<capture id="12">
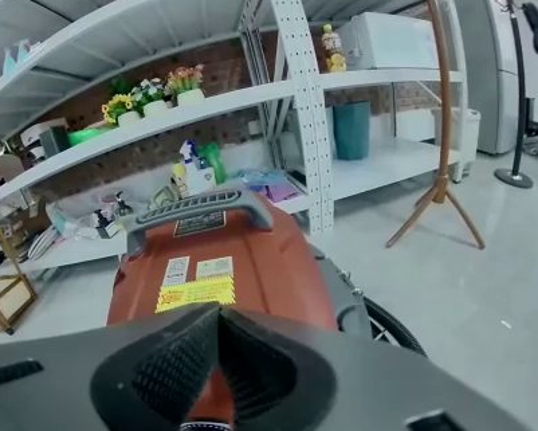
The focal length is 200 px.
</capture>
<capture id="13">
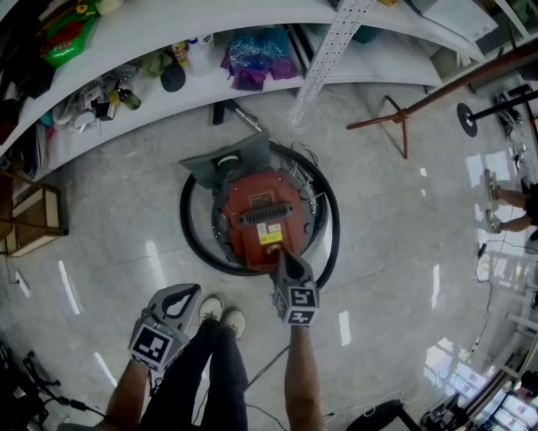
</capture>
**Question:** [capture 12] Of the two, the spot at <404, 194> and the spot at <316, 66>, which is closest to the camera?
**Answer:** spot at <316, 66>

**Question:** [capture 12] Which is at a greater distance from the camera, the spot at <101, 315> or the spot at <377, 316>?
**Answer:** spot at <101, 315>

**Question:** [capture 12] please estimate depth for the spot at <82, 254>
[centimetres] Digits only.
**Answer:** 67.0

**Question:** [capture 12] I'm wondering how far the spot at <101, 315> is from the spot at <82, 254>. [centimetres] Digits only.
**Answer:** 29.9

